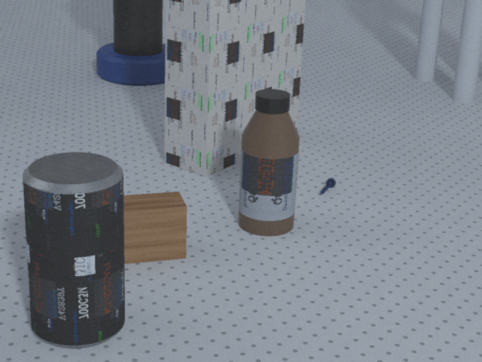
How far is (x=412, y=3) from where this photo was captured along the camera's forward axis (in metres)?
1.793

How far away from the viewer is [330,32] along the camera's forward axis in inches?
60.21

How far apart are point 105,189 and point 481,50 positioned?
84.8 cm

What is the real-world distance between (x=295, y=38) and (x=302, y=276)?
1.114 ft

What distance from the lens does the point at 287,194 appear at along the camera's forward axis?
2.577ft

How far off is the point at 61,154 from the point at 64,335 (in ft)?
0.404

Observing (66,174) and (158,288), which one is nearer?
(66,174)

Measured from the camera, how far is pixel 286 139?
2.512 feet

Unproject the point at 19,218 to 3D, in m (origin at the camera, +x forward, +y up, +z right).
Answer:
(0.809, -0.033, -0.198)

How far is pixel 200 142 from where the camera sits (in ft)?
2.972

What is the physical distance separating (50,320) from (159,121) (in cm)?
48.8

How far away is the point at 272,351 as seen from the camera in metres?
0.627

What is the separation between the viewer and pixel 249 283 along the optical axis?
2.346ft

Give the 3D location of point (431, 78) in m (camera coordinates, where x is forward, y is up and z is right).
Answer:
(1.275, 0.144, 0.269)

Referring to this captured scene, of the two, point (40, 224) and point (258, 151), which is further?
point (258, 151)

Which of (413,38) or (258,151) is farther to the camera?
(413,38)

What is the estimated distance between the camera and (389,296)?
0.705 m
